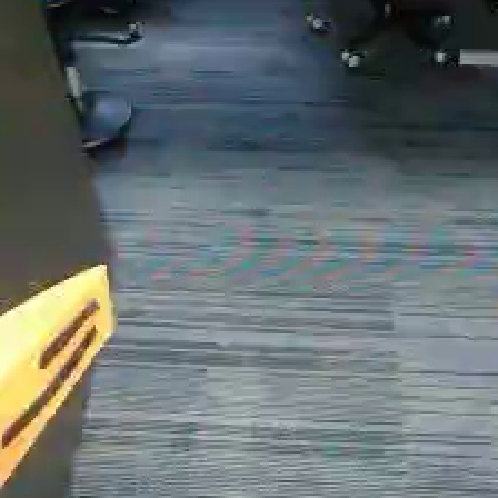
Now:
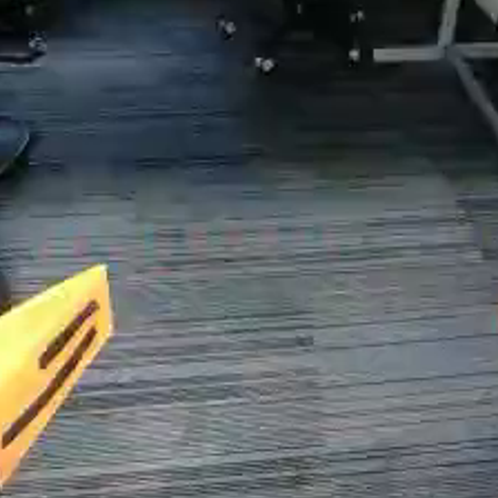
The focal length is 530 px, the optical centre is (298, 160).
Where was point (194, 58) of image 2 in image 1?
[283, 50]
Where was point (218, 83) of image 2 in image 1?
[307, 75]
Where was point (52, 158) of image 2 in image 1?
[151, 134]
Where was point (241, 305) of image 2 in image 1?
[325, 285]
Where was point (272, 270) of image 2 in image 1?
[355, 256]
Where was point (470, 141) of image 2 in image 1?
out of view
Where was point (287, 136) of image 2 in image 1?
[372, 131]
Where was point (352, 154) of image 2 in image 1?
[436, 153]
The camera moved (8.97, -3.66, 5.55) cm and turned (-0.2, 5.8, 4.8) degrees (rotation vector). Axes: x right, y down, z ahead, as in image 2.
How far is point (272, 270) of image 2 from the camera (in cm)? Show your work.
In image 1: (355, 256)
Lens distortion: small
With the camera's turn undone = (355, 256) rotated by (0.2, -5.8, -4.8) degrees = (309, 251)
Shift in x = 309 − 272 = 37 px
Pixels from centre = 309 − 298 = 11 px
Depth = (focal length × move right − pixels from centre × move ahead) / shift = (530 × 8.97 − 11 × 5.55) / 37 = (4754.1 − 61.05) / 37 = 4693.05 / 37 = 126.8 cm
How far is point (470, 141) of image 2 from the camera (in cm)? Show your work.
In image 1: out of view, so can't triangulate
Estimated depth ≈ 169.1 cm
